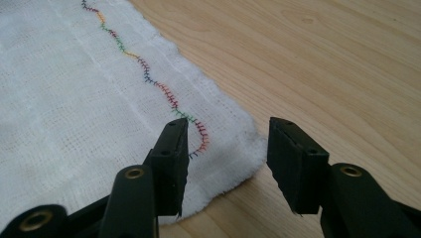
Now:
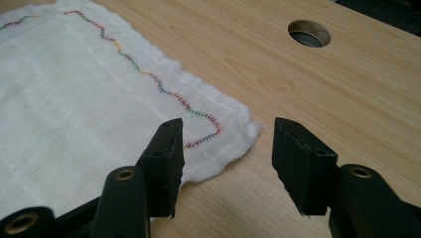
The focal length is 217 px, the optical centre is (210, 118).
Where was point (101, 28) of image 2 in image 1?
out of view
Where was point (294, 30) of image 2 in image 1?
out of view
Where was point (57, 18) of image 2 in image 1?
out of view
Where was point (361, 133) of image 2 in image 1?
[398, 63]
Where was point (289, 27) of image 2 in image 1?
out of view
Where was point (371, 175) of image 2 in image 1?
on the gripper
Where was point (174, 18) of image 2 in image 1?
out of view
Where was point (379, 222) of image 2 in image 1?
on the gripper
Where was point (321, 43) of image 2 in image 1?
out of view
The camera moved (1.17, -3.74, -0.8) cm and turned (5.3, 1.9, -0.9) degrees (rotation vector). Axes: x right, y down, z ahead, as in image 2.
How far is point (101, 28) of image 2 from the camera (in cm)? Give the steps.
In image 1: out of view, so can't triangulate
Depth ≈ 22.7 cm
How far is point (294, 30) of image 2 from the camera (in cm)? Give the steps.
In image 1: out of view, so can't triangulate
Depth ≈ 26.6 cm
